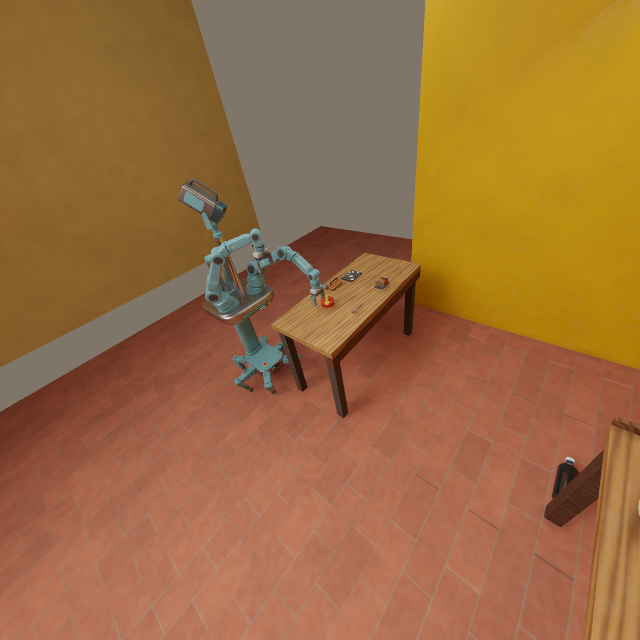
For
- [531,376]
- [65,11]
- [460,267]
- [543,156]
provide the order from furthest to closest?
[65,11]
[460,267]
[531,376]
[543,156]

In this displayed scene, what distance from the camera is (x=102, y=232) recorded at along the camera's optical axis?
13.211 ft

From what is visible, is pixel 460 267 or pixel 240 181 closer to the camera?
pixel 460 267

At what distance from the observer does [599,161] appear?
1.705 metres

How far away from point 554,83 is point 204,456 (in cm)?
353.0

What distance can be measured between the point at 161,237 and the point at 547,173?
5129 mm

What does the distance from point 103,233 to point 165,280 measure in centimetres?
112.6

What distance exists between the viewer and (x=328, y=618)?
55.22 inches

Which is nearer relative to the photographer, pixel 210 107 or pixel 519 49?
pixel 519 49

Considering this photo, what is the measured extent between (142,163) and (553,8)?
4.839 m

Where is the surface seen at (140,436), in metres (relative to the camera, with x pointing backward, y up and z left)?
(-2.450, -1.057, 1.628)

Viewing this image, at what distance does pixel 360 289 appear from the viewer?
2.253 metres

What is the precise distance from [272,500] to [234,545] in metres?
0.320

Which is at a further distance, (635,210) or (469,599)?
(635,210)

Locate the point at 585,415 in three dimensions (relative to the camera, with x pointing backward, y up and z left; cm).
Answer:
(-197.7, -69.9, -194.3)

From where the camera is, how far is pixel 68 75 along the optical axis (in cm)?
331.7

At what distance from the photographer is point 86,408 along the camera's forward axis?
9.263 ft

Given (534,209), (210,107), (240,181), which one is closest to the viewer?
(534,209)

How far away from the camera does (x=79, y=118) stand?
3496mm

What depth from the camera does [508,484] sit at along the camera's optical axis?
67.98 inches

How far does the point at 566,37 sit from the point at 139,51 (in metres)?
4.927

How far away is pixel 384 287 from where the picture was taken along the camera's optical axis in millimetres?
2191

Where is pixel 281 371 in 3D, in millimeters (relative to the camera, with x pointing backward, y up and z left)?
(-2789, -532, 398)
